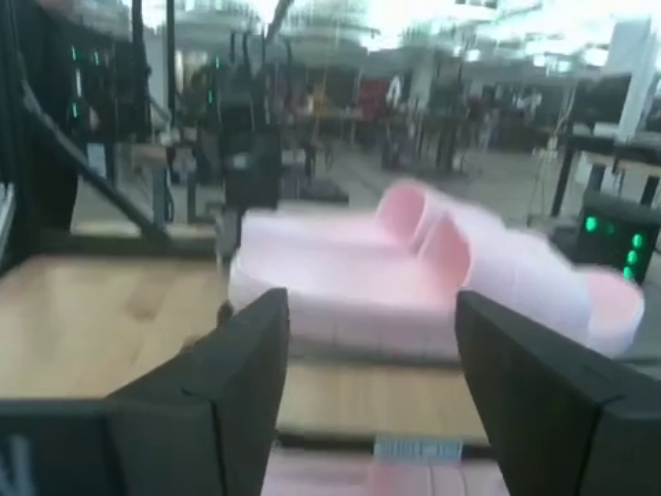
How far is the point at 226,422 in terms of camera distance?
67mm

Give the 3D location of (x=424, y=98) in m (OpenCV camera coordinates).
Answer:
(0.901, -1.426, 4.288)

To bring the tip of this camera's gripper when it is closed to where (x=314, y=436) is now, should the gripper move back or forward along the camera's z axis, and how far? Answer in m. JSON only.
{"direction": "forward", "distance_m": 0.072}

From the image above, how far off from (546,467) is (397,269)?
22.5 cm

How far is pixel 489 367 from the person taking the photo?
86 mm

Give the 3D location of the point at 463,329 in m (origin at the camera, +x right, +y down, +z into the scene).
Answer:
(0.028, 0.017, 0.094)

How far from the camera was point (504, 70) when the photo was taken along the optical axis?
4225 mm

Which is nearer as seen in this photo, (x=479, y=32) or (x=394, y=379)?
(x=394, y=379)

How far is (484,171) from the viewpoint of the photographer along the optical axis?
445.5 centimetres

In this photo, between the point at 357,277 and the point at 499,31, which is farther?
the point at 499,31

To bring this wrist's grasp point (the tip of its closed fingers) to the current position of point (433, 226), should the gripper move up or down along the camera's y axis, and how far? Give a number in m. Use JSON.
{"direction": "up", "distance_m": 0.033}

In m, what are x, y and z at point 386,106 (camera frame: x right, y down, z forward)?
(0.531, -1.344, 4.280)

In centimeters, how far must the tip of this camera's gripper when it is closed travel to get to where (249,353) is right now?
4.0

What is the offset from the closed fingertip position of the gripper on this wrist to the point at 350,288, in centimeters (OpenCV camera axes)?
(0.2, 0.4, 14.6)

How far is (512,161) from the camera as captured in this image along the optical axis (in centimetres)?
442.9

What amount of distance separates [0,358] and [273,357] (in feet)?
1.563

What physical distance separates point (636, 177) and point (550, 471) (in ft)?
13.839

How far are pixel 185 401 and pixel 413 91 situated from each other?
453.4 cm

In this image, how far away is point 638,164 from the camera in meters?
3.344

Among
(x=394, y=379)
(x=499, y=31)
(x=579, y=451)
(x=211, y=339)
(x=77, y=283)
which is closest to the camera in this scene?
(x=579, y=451)

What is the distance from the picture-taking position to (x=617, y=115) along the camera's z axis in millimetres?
3794

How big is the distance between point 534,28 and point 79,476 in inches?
194.77

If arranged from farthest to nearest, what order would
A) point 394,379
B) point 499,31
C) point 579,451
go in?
point 499,31 → point 394,379 → point 579,451

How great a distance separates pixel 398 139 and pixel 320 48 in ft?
3.656

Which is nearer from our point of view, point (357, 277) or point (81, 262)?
point (357, 277)

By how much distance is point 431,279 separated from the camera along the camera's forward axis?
27.3 cm

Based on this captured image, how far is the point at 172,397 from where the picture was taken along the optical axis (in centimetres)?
6.1
